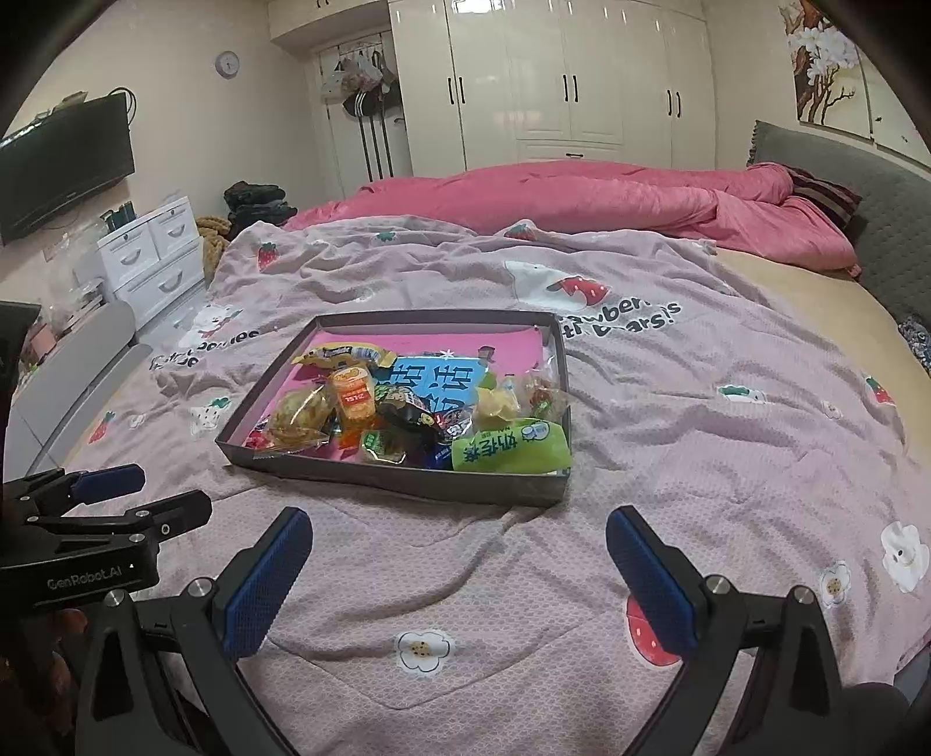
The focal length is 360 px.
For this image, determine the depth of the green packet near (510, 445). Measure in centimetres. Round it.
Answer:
23 centimetres.
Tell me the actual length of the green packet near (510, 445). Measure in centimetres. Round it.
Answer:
8 centimetres.
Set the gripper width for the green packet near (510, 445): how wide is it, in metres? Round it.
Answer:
0.04 metres.
